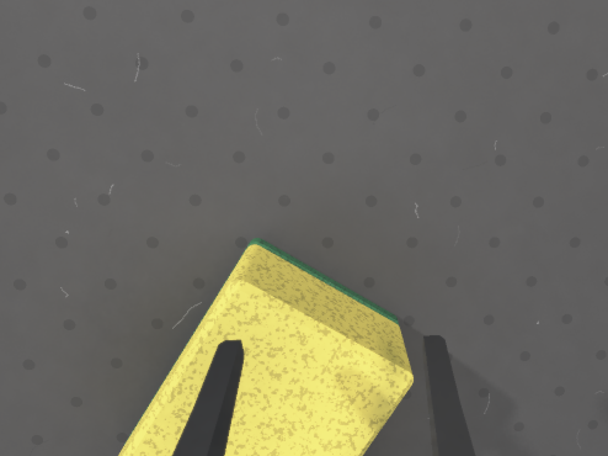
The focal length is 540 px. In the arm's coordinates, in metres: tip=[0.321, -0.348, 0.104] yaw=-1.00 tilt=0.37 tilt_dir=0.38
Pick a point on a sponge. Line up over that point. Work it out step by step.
Sponge: pixel (291, 376)
Going straight down, the gripper lands at: (332, 253)
Gap right in the image ~ -0.012 m
Gap up in the image ~ -0.021 m
Image right, in the arm's axes = (cos(yaw), sin(yaw)) = (cos(-1.00), sin(-1.00)) = (0.540, -0.841)
Image up, in the arm's axes = (-sin(yaw), cos(yaw)) = (0.841, 0.540)
Move = gap right * image right + gap up * image up = -0.012 * (0.540, -0.841) + (-0.021) * (0.841, 0.540) = (-0.024, -0.001) m
New position = tip + move = (0.321, -0.348) + (-0.024, -0.001) = (0.297, -0.349) m
Length of the move = sqrt((-0.024)**2 + (-0.001)**2) = 0.024 m
Lined up before moving (within 0.02 m)? 0.024 >= 0.02, so no
